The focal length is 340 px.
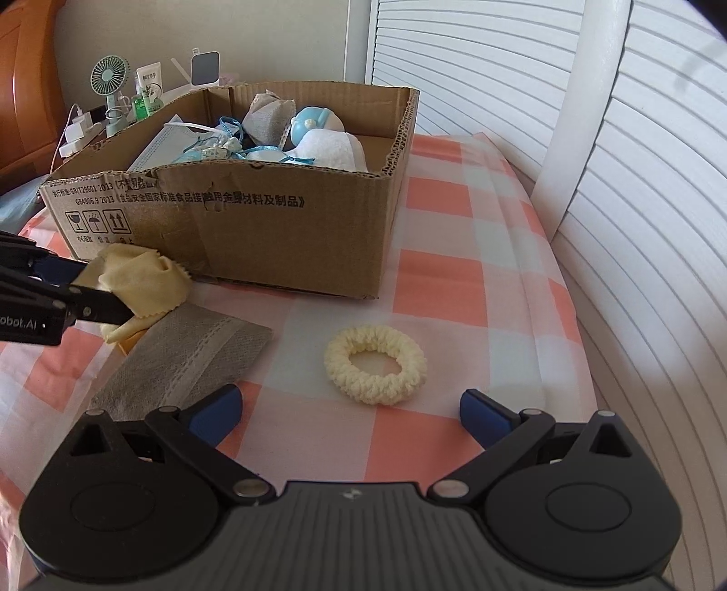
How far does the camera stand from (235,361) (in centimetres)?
15.5

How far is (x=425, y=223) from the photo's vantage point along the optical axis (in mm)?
246

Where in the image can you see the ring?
(375, 366)

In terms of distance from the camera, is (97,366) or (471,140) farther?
(471,140)

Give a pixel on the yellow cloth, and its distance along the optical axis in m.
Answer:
(141, 282), 0.153 m

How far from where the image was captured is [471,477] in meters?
0.065

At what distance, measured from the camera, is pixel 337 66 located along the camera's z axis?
794 millimetres

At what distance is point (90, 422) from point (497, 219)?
293 mm

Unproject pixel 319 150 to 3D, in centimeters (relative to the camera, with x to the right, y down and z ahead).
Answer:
(-2.7, -12.3, 23.8)

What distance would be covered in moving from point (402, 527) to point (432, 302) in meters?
0.154

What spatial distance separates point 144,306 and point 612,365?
0.362 m

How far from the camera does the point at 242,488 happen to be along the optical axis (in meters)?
0.060

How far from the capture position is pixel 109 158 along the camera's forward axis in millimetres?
219

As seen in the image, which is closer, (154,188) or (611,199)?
(154,188)

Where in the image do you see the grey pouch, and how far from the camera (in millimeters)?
(191,359), 148 millimeters

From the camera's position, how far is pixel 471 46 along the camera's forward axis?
0.373 m

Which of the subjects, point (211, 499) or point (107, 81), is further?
point (107, 81)

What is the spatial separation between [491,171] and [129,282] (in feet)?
1.153

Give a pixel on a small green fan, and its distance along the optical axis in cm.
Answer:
[109,77], 48.2 cm

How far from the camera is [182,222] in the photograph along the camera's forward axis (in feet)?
0.533

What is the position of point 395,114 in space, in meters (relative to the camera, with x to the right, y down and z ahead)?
(0.043, -0.211, 0.319)
